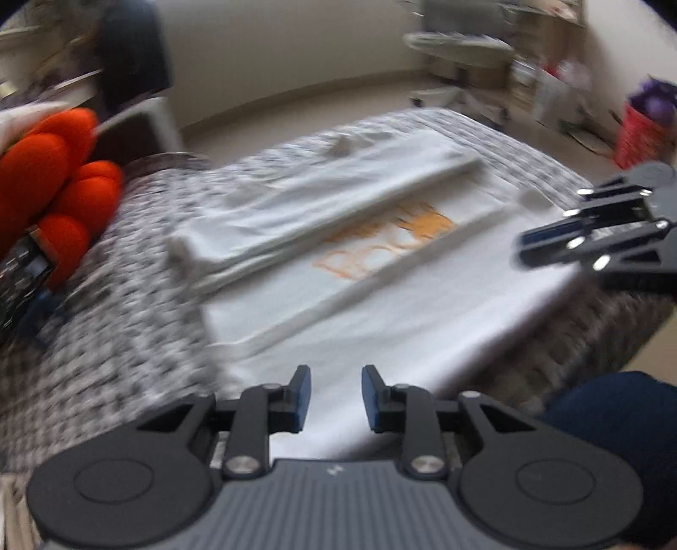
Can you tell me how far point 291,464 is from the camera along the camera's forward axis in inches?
2.39

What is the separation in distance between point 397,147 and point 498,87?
2.226m

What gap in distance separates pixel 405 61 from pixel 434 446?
2.487 m

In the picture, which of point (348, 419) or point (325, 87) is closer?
point (348, 419)

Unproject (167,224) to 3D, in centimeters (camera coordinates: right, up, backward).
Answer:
(-20.8, 9.3, -34.8)

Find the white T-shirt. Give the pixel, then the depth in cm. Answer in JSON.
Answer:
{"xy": [381, 296], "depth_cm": 24.0}

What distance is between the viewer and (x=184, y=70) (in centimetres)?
140.6

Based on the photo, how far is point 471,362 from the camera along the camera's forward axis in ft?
0.658

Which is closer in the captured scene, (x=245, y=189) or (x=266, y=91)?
(x=245, y=189)

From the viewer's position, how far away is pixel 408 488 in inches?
2.08

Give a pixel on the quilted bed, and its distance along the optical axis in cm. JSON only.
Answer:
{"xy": [127, 339], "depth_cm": 25.9}

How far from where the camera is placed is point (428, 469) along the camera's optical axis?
0.058m

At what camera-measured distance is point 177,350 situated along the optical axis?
0.779ft

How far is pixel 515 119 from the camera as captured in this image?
134.2 centimetres

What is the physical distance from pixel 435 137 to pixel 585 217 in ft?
0.840

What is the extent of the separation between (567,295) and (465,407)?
8.26 inches

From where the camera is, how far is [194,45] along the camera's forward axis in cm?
130.2

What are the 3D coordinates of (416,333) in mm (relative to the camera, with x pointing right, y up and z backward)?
(58, -25, -219)

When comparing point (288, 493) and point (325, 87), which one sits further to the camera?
point (325, 87)
